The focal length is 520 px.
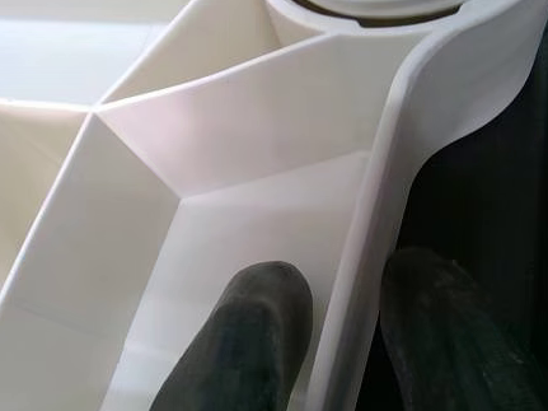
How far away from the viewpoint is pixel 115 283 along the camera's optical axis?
0.13 meters

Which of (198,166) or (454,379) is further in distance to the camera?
(198,166)

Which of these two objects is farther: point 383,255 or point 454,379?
point 383,255

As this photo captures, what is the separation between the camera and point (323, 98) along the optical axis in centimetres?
11.7

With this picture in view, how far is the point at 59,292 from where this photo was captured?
0.379 feet

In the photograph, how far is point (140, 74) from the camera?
126mm

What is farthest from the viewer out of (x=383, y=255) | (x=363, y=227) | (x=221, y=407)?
(x=383, y=255)

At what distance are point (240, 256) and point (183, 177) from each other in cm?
2.6

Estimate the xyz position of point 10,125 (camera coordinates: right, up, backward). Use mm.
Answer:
(-69, 21, -141)

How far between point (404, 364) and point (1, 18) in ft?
0.69

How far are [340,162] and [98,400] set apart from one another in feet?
0.28

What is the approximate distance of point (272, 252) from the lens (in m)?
0.13

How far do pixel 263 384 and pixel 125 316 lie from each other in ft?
0.26

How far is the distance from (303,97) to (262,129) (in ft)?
0.05

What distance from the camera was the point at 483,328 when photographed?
64mm

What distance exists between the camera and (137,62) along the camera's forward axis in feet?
0.42

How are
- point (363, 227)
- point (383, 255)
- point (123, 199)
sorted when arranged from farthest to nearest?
1. point (123, 199)
2. point (383, 255)
3. point (363, 227)

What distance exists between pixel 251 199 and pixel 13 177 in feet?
0.21

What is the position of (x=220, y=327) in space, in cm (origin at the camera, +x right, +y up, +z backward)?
(-0.7, -1.7, -7.2)

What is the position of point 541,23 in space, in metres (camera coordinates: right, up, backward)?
(0.056, 0.038, -0.109)

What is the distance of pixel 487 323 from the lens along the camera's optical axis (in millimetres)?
65

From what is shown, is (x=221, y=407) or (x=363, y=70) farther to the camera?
(x=363, y=70)

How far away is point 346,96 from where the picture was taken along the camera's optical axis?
0.383 ft
